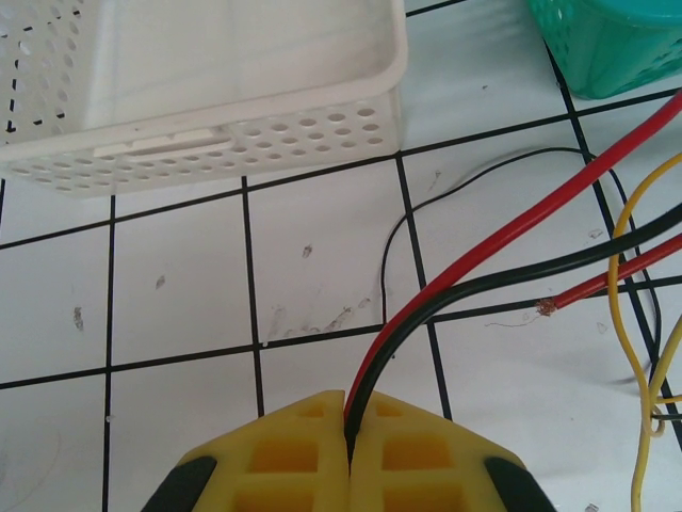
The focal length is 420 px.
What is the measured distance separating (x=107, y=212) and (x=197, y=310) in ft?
0.345

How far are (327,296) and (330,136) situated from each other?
0.088 m

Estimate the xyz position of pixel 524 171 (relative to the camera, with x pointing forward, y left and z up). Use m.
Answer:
(0.233, -0.103, 0.049)

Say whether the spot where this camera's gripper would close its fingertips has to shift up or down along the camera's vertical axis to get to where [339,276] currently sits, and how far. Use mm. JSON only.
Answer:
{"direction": "up", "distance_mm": 24}

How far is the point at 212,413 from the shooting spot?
0.239m

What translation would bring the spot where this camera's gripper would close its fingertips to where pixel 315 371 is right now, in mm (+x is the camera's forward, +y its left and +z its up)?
(138, 14, -28)

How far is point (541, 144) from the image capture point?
235 millimetres

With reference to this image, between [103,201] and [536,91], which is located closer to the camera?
[536,91]

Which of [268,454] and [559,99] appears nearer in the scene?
[268,454]

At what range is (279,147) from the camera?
0.770ft

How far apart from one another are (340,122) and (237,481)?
0.596ft

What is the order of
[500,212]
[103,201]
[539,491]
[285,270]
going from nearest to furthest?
[539,491]
[500,212]
[285,270]
[103,201]

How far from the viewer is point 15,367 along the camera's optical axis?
0.910 ft

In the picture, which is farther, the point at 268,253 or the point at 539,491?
the point at 268,253

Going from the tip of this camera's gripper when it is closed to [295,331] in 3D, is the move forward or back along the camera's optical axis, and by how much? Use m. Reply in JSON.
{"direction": "forward", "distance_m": 0.147}

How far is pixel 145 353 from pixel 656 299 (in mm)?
282

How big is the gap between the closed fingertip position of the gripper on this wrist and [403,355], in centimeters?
13.5

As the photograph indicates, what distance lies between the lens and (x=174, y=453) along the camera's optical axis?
23.8cm

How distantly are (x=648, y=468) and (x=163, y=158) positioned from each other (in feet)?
0.928

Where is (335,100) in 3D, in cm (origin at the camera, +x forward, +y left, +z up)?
(17.9, 0.2, 6.7)

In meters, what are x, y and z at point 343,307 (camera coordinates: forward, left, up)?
(0.238, -0.003, -0.028)

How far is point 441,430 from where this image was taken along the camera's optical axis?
0.244 feet

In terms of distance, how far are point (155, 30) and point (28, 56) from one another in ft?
0.291

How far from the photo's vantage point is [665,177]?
0.216 metres

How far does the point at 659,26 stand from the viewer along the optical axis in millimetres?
137

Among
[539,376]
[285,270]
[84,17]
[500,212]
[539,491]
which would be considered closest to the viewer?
[539,491]

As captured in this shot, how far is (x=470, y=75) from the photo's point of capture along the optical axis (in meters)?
0.256
